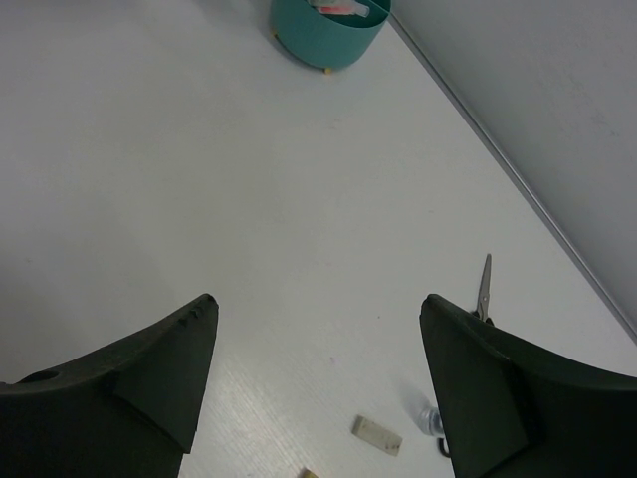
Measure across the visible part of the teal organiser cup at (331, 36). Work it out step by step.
True span ~ 13.1 cm
Endpoints: (275, 36), (374, 36)
Span in the image = 374 - 275 = 99 px
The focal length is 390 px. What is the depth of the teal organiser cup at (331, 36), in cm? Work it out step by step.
Depth = focal length * true span / span in the image = 390 * 13.1 / 99 = 51.6 cm
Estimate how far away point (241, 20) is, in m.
0.52
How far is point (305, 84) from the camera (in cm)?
53.3
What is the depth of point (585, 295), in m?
0.63
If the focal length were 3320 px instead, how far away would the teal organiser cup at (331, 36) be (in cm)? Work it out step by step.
Depth = focal length * true span / span in the image = 3320 * 13.1 / 99 = 439.3 cm
